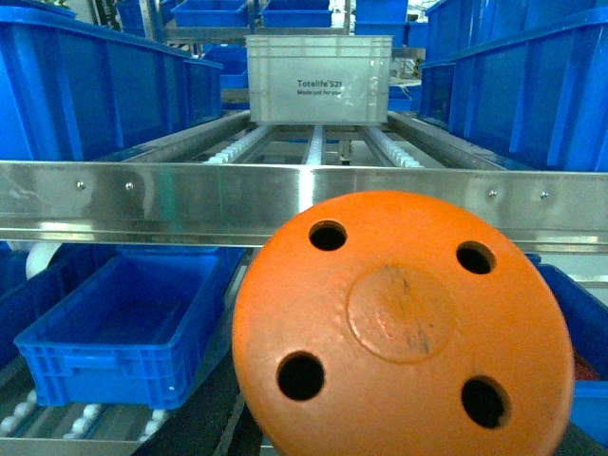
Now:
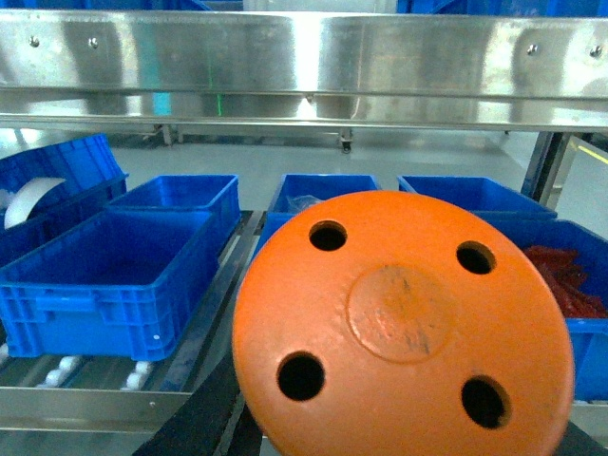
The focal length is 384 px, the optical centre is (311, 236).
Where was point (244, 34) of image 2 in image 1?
[254, 181]
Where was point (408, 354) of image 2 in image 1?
moved
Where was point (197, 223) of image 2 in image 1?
[204, 267]
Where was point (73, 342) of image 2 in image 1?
[96, 392]
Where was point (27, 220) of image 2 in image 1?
[47, 268]
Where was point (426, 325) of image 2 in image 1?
moved
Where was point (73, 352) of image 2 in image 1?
[95, 401]
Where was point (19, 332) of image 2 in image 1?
[47, 384]
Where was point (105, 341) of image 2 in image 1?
[126, 392]
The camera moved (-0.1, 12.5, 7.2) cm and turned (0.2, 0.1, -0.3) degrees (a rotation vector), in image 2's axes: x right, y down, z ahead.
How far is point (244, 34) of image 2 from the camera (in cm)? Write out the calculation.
In image 1: (254, 181)
Lens distortion: small
With the camera's turn undone = (254, 181) rotated by (-0.2, -0.1, 0.3) degrees = (254, 182)
Parallax in y = 182 - 34 = 148 px
Pixels from centre = 182 - 236 = -54 px
Depth = (focal length * move down - pixels from centre * move ahead) / parallax = (384 * 12.5 - (-54) * 7.2) / 148 = (4800 - (-388.8)) / 148 = 5188.8 / 148 = 35.1 cm
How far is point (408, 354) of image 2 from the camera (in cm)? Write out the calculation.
In image 1: it moved, so can't triangulate
Estimated depth ~ 7.8 cm
